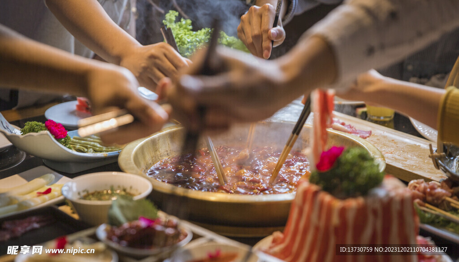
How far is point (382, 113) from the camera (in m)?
2.007
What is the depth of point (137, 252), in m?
0.952
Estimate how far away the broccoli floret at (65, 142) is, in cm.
135.3
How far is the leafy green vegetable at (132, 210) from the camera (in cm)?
100.6
